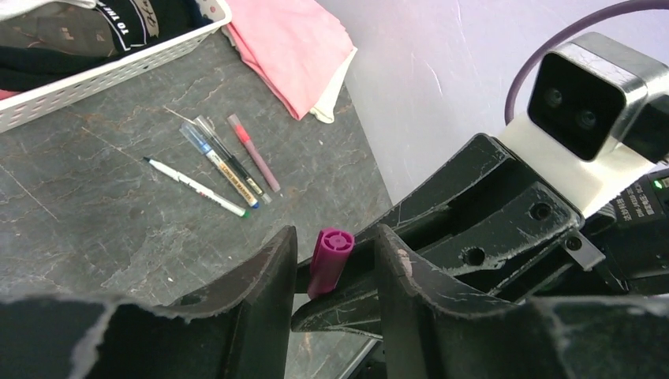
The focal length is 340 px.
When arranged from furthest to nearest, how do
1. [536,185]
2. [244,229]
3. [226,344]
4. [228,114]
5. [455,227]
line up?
[228,114] > [244,229] > [455,227] > [536,185] > [226,344]

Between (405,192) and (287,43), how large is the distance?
381 millimetres

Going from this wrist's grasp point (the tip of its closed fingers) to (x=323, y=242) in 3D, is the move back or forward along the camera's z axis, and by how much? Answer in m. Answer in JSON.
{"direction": "back", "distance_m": 0.025}

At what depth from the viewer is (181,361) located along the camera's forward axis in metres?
0.045

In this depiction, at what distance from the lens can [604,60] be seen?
0.136 metres

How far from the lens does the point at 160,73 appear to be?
40.2cm

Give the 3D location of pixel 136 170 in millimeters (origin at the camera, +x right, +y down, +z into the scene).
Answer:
(-212, -21, 352)

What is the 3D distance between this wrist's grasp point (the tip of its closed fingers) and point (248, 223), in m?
0.311

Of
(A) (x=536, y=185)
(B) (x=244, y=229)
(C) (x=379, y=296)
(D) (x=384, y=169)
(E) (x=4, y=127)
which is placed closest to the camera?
(C) (x=379, y=296)

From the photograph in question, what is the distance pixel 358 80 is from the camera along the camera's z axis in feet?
2.386

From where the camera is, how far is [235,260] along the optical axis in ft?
1.345

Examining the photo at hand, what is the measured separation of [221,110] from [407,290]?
0.432 metres

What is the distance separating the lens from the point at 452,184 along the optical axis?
0.163 m

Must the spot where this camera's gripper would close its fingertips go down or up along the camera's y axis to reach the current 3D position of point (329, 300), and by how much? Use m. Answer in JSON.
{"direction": "down", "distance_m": 0.026}

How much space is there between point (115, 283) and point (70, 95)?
171 mm

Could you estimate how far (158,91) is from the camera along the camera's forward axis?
394mm

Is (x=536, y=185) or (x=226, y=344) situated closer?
(x=226, y=344)

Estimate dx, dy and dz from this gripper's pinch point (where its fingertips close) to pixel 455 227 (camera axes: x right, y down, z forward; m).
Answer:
(0.060, 0.000, 0.021)

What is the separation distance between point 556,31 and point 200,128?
544 mm

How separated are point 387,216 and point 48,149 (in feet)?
1.047

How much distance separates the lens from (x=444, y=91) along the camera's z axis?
638 mm

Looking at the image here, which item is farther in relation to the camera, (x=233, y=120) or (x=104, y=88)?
(x=233, y=120)

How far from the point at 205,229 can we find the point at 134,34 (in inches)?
8.17

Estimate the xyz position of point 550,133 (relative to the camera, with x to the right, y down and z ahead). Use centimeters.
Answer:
(10.2, -2.8, 16.5)

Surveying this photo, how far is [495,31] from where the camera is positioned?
0.568 m

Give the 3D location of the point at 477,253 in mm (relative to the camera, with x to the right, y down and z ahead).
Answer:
(60, 27, 147)

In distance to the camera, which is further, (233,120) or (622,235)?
(233,120)
